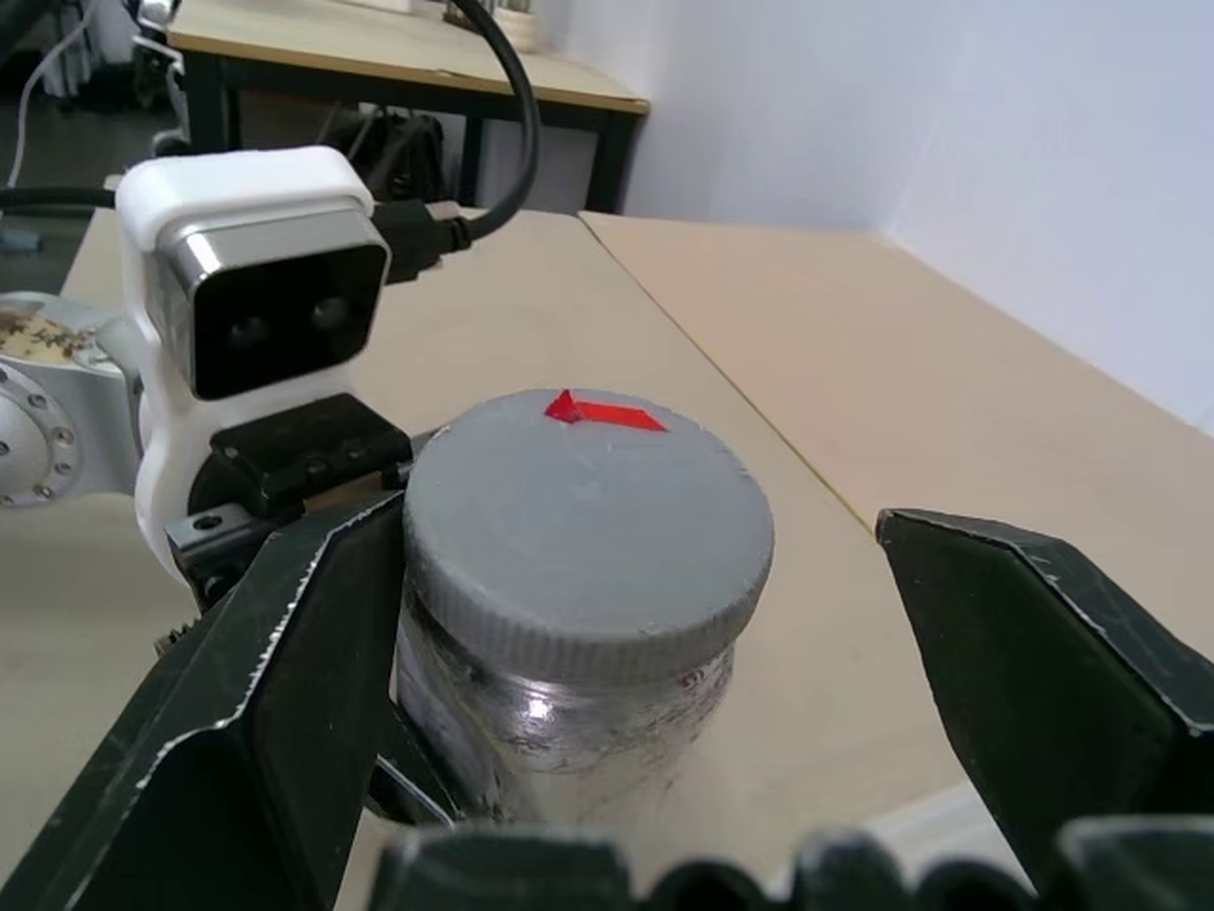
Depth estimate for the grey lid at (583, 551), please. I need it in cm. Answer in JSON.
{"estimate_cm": 8.7}

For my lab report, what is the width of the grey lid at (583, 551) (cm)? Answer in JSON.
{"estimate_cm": 4.6}

